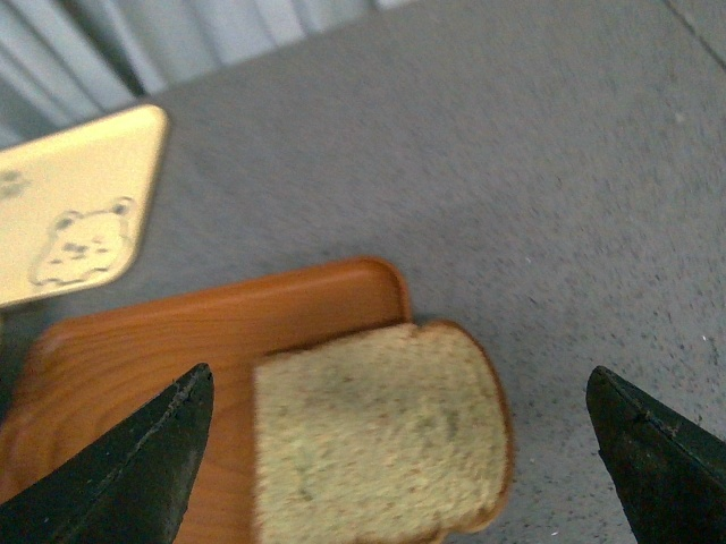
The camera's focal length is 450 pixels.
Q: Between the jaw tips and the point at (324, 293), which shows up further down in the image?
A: the jaw tips
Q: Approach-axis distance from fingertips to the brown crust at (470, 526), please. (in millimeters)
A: approximately 45 mm
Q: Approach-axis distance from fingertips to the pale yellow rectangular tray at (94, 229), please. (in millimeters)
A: approximately 315 mm
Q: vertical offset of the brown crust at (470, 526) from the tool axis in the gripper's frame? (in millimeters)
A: down: 132 mm
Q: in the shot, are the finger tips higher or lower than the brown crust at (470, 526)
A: higher
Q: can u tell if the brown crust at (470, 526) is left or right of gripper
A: right
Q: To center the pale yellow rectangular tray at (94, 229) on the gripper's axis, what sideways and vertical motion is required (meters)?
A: left: 0.265 m, down: 0.104 m
